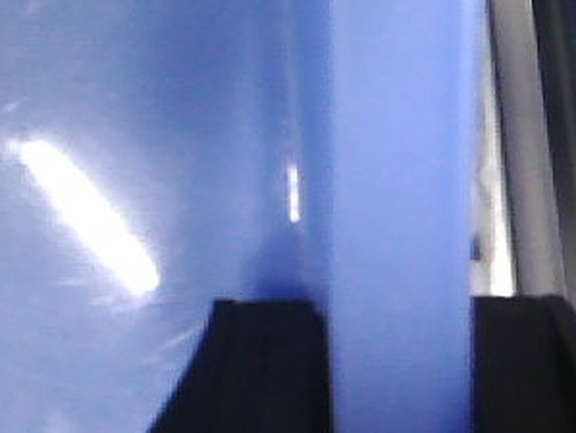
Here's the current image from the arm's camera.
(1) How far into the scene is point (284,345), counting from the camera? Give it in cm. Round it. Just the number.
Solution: 10
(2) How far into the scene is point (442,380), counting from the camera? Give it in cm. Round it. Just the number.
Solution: 9
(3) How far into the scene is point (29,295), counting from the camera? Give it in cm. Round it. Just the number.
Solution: 17
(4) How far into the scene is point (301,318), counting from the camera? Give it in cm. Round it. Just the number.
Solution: 10
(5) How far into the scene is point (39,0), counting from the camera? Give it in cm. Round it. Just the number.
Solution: 16
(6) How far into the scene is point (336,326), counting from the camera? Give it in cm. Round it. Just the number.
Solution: 9
